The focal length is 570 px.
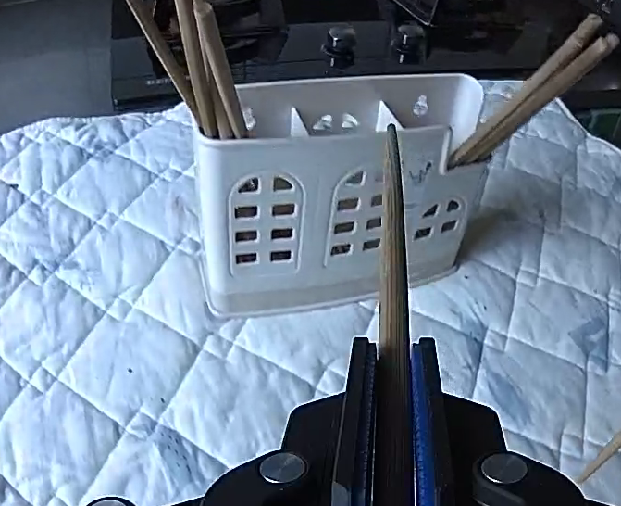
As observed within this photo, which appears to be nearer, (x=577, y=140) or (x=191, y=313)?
(x=191, y=313)

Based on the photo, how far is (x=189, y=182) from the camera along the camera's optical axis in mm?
497

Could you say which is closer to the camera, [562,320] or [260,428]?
[260,428]

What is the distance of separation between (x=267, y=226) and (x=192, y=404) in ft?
0.39

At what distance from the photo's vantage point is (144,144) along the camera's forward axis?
0.53 m

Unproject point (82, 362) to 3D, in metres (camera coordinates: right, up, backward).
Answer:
(-0.153, -0.074, -0.355)

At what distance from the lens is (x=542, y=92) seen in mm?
300

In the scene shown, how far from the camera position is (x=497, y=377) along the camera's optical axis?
365mm

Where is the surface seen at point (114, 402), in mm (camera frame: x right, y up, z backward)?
(-125, -94, -336)

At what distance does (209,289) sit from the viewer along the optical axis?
0.40 metres

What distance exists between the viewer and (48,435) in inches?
12.33

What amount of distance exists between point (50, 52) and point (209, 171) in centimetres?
58.0

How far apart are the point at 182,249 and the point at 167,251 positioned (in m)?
0.01

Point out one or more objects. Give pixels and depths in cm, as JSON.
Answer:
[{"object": "white utensil holder", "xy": [335, 206], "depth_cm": 34.2}, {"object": "white quilted cloth", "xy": [66, 317], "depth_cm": 37.9}, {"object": "dark chopstick", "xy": [393, 261], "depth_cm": 16.0}]

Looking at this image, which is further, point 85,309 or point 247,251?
point 85,309

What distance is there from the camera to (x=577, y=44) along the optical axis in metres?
0.27

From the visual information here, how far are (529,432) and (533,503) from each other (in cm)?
29.8

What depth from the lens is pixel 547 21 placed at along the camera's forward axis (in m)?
0.97
